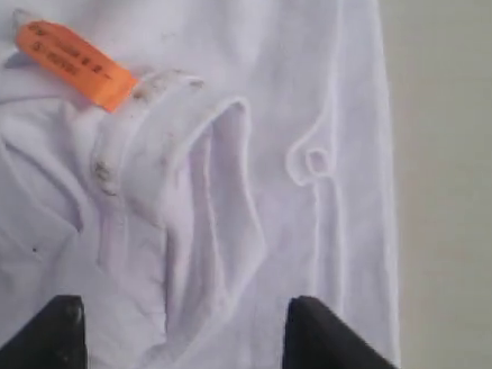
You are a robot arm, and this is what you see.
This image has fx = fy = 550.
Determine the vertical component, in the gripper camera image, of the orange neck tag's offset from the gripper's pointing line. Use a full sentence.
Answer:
In the wrist view, the vertical jog that puts the tool tip in line with the orange neck tag is 48 millimeters up.
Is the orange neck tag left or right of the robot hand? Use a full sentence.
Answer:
Horizontally, the orange neck tag is offset from the gripper to the left.
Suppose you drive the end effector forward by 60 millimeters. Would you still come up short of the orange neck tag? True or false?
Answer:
True.
